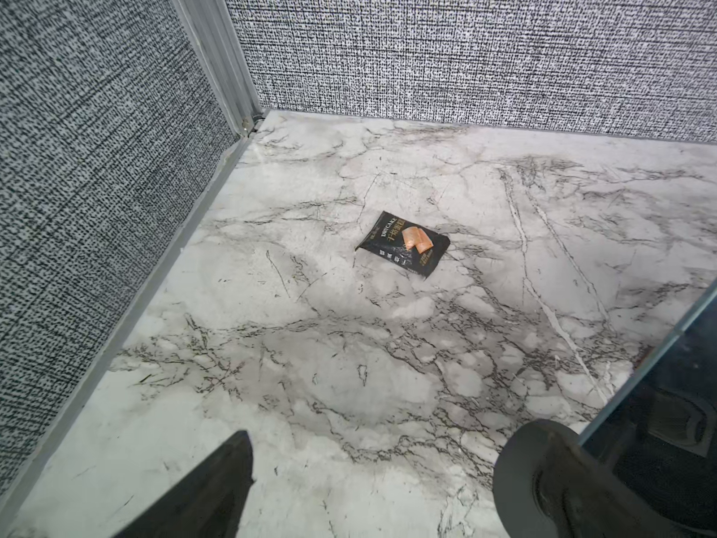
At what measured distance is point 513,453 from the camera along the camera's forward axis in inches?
7.71

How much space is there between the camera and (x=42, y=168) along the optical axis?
0.916 ft

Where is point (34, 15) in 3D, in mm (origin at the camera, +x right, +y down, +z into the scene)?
(-247, -183, 267)

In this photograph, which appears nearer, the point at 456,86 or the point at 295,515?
the point at 295,515

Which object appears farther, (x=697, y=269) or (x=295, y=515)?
(x=697, y=269)

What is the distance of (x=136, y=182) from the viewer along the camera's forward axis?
357 mm

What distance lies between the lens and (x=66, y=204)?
11.71 inches

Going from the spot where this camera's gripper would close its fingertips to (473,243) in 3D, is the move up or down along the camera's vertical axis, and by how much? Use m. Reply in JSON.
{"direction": "up", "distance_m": 0.076}

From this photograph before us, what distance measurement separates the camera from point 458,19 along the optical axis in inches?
13.98

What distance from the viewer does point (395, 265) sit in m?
0.29

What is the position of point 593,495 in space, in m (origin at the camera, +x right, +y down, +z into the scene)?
(0.055, 0.049, 0.063)

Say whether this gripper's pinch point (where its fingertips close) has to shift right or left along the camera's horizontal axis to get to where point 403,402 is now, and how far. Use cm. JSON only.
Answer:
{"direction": "right", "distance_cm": 2.4}

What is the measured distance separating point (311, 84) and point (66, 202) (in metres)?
0.31

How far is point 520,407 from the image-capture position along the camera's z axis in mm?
211

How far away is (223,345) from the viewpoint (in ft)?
0.87

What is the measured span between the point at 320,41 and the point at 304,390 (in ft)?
1.33

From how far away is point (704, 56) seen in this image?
31.5 cm

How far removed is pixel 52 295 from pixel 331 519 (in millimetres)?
295

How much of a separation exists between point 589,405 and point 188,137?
51.2 centimetres

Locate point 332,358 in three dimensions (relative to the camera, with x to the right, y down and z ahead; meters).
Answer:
(-0.019, 0.069, 0.247)

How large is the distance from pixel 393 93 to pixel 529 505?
45.6 cm

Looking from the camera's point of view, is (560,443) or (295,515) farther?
(295,515)

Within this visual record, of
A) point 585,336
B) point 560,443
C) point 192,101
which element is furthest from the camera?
point 192,101

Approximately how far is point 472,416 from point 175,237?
0.40 m

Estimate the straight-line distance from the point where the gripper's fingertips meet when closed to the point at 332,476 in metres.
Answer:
0.14

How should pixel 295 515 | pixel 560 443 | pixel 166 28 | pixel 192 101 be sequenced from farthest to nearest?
1. pixel 192 101
2. pixel 166 28
3. pixel 295 515
4. pixel 560 443

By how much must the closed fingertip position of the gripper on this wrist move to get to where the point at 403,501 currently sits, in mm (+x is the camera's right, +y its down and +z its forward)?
(19, 90, 98)
